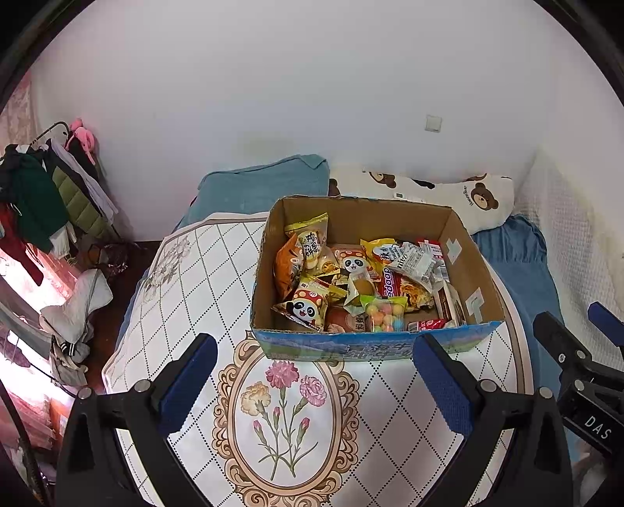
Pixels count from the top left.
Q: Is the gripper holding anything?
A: No, nothing
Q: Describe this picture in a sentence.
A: An open box of packaged snacks sits on a bed with a quilted, flower-patterned cover, with clothes hanging on a rack to the left and dark gripper parts in the foreground.
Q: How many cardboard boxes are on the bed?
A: There is one cardboard box on the bed.
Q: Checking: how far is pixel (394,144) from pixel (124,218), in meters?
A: About 1.939 m.
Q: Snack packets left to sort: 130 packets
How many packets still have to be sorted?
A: 130 packets
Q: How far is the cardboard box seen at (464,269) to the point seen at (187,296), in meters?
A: ~0.474 m
